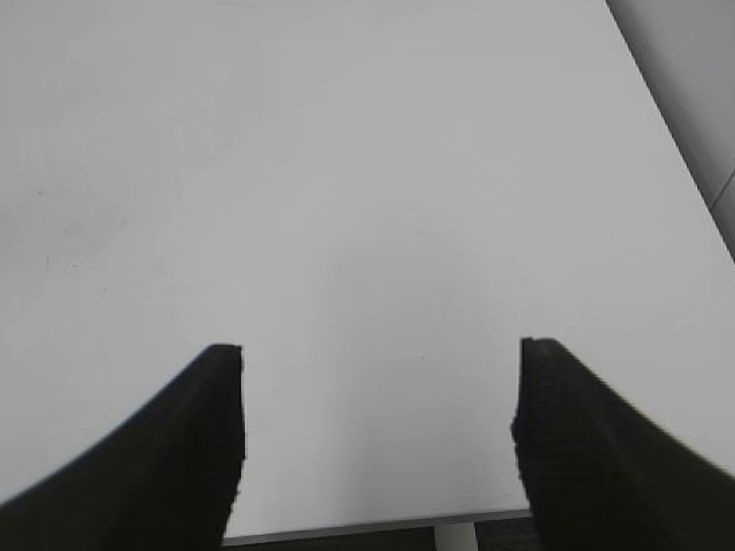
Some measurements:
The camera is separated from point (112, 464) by 8.2 cm.
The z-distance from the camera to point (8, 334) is 39.4 cm.
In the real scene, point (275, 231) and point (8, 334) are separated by 16.5 cm, point to point.
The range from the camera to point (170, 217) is 44.2 cm.
